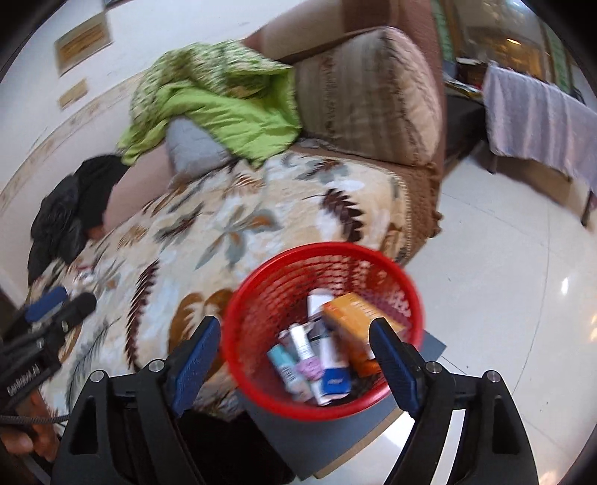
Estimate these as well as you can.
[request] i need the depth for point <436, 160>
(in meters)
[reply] 0.431 meters
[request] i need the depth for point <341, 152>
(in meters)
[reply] 0.544 meters
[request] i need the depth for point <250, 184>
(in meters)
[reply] 0.509 meters
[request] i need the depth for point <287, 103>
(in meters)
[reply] 0.634 meters
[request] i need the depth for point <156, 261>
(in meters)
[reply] 0.385 meters
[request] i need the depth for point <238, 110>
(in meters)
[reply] 0.648 meters
